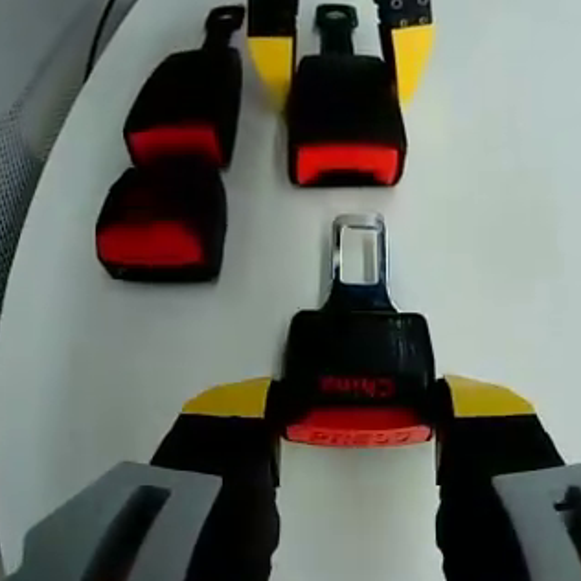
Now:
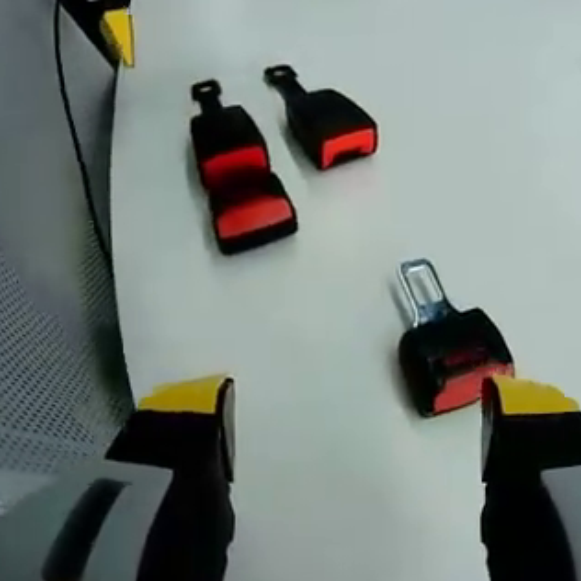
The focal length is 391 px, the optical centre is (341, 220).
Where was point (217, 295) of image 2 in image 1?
[91, 332]
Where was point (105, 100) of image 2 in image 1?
[122, 12]
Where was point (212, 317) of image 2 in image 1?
[76, 359]
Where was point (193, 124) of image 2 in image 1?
[163, 64]
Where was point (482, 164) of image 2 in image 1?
[573, 243]
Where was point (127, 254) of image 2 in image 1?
[34, 231]
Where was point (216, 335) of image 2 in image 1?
[71, 385]
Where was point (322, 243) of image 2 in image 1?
[250, 311]
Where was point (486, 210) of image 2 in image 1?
[544, 333]
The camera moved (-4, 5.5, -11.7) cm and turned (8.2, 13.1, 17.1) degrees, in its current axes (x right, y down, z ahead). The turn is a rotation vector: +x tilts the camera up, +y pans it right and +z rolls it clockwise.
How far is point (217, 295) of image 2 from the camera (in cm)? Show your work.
Same point in image 1: (91, 332)
Lens distortion: too large to triangulate
Depth ~ 21.8 cm
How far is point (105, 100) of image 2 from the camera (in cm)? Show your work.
Same point in image 1: (122, 12)
Lens distortion: too large to triangulate
Depth ~ 35.3 cm
